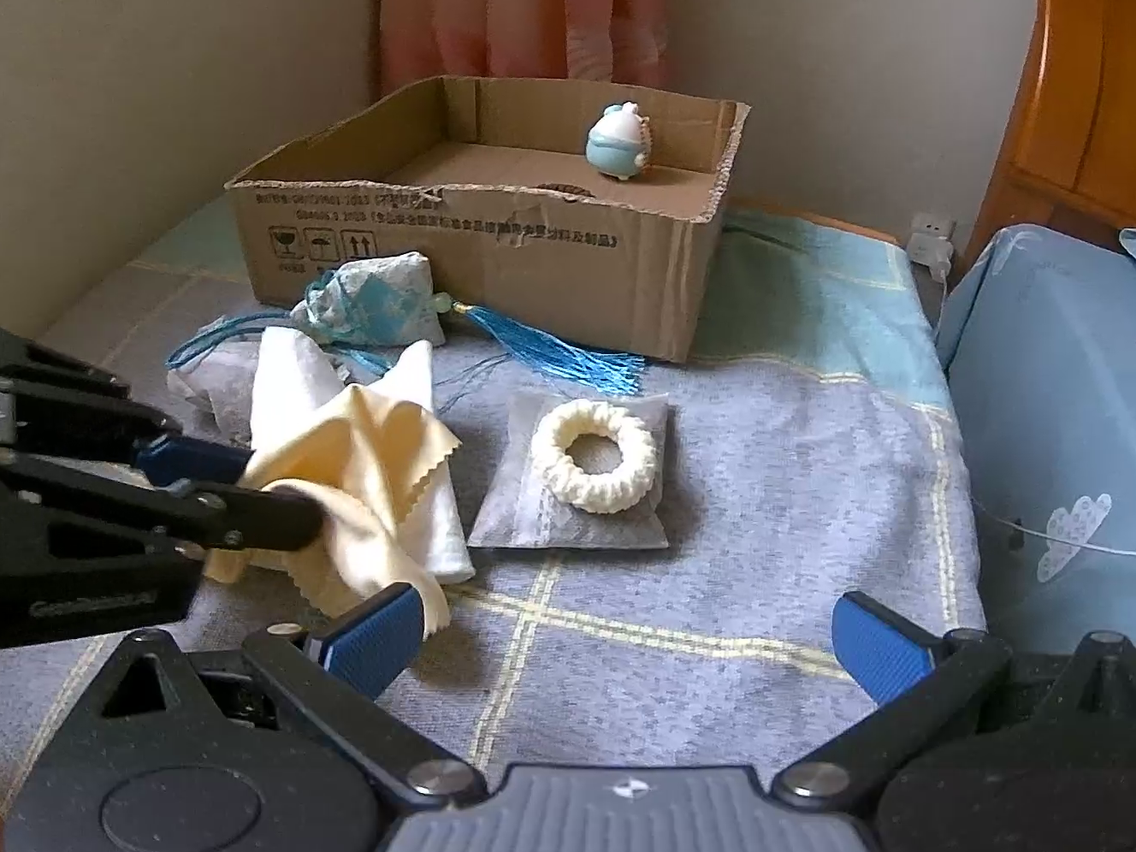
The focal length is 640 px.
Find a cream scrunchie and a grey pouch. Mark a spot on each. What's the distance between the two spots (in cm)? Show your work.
Cream scrunchie: at (601, 494), depth ~ 20.7 cm
Grey pouch: at (521, 517), depth ~ 21.4 cm
Offset across the image ~ 2.9 cm
Depth offset = 21.4 - 20.7 = 0.7 cm
Straight-line distance = sqrt(offset across the image**2 + depth offset**2) = sqrt(2.9**2 + 0.7**2) = 3.0 cm
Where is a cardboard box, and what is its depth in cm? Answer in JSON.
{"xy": [630, 239], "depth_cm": 25.5}
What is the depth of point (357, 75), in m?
0.635
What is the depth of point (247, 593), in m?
0.193
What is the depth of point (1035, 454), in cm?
65.8
